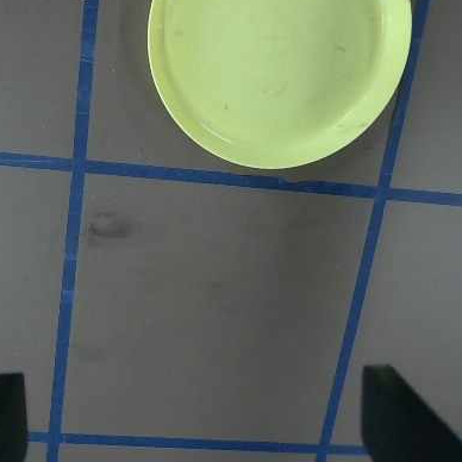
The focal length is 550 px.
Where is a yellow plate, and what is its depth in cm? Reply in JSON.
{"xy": [280, 26], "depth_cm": 39.2}
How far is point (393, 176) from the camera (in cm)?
43.1
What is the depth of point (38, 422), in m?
0.463
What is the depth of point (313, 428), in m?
0.484
